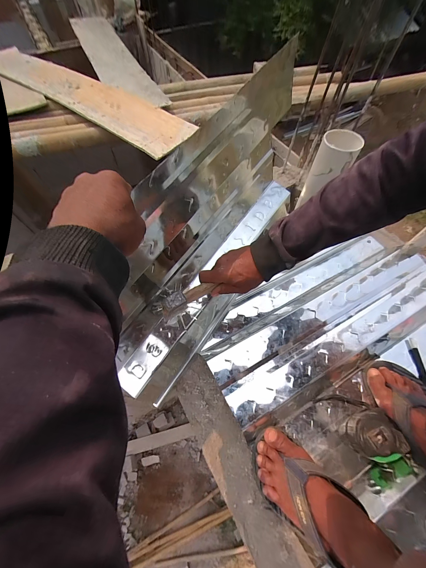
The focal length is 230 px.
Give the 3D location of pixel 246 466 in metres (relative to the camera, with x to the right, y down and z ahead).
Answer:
(0.062, 0.337, 0.424)

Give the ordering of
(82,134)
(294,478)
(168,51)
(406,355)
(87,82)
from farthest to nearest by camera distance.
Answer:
(168,51)
(87,82)
(82,134)
(406,355)
(294,478)

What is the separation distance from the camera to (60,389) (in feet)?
0.281

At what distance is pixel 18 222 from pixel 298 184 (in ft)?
6.751

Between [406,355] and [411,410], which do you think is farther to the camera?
[406,355]

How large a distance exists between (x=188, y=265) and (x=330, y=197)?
0.970ft

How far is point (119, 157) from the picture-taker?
0.918 metres

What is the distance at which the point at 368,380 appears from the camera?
472 millimetres

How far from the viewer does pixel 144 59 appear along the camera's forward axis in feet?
4.977

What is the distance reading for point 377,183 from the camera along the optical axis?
27.9 centimetres

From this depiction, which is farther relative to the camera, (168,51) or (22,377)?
(168,51)

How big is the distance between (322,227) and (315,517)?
42.0 cm

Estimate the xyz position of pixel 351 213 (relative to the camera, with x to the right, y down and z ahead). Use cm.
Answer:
(18.5, -9.4, 30.6)

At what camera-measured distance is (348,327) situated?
504 millimetres

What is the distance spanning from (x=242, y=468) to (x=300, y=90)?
54.17 inches

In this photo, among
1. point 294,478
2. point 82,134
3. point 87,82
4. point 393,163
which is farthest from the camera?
point 87,82

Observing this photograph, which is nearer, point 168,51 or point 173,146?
point 173,146

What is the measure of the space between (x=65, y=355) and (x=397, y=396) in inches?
21.55

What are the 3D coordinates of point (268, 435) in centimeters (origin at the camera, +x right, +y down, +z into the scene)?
(10.1, 27.8, 42.1)

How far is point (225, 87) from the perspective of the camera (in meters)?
1.007

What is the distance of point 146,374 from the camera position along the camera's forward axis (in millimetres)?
432

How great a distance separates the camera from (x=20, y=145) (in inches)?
31.59

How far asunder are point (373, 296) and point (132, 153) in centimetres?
93.8
